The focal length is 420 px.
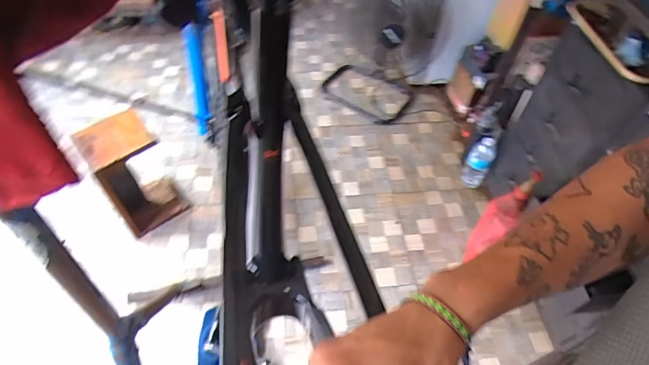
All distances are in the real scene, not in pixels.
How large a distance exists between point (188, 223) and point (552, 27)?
147.2 cm

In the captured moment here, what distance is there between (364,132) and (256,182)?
1.474 meters

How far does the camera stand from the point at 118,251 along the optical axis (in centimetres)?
141.0

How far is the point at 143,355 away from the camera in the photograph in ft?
4.450

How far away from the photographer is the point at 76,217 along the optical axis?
1.383 m

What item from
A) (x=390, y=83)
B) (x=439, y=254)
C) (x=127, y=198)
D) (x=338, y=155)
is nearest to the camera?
(x=127, y=198)

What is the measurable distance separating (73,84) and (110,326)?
1534mm

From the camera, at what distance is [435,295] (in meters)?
0.284

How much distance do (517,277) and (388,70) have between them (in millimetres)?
1935

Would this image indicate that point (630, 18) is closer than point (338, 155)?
Yes

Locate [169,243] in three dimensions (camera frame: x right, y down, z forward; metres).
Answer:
(-0.555, 0.218, 1.487)

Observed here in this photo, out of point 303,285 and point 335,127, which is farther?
point 335,127

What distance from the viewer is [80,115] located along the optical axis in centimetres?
181.9

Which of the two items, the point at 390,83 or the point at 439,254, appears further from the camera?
the point at 390,83

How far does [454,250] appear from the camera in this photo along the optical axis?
5.163ft

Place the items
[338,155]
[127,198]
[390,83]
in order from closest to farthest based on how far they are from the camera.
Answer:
[127,198] → [338,155] → [390,83]

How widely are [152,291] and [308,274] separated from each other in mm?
524

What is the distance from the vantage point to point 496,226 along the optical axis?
1.437 meters

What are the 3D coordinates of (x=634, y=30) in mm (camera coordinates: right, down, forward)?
(769, -377, 1031)

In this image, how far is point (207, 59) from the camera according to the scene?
89.4 cm

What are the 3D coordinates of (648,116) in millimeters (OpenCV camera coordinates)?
(752, -153, 967)

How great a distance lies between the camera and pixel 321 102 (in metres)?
1.981

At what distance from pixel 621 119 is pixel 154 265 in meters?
1.446
